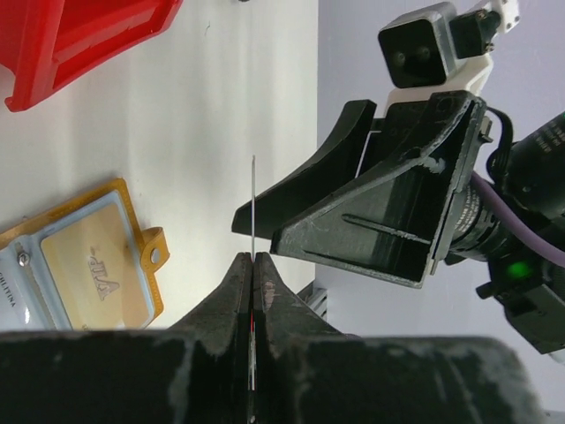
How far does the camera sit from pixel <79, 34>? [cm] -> About 15.8 cm
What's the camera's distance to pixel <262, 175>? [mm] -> About 460 mm
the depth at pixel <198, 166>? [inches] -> About 12.8 in
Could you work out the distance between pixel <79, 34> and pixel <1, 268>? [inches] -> About 4.3 in
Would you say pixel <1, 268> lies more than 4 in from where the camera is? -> Yes
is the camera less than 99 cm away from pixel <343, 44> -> Yes
